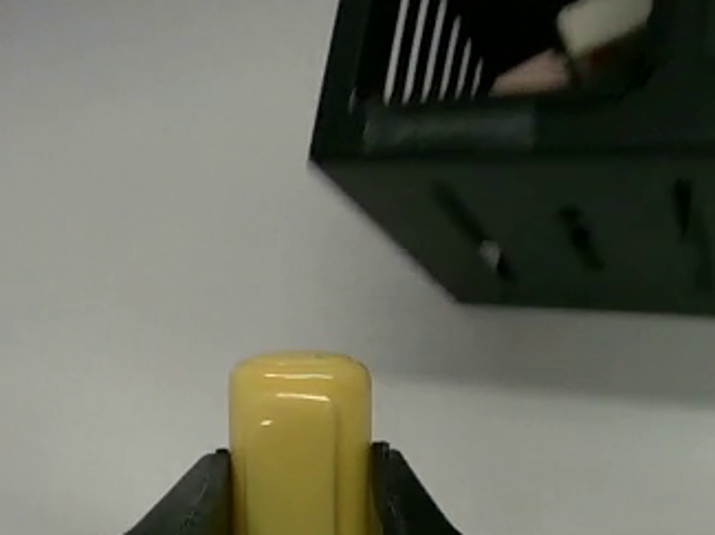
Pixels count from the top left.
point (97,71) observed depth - 485 mm.
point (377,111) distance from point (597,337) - 136 mm.
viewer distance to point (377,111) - 235 mm.
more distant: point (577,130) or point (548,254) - Point (548,254).
